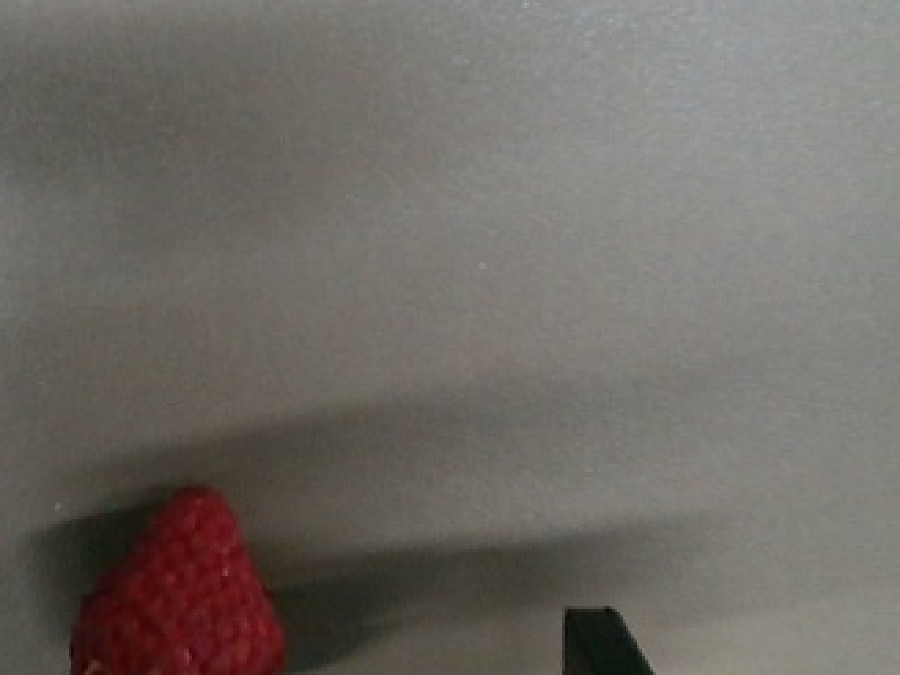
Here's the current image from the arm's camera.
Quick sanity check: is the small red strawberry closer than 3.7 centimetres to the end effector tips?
Yes.

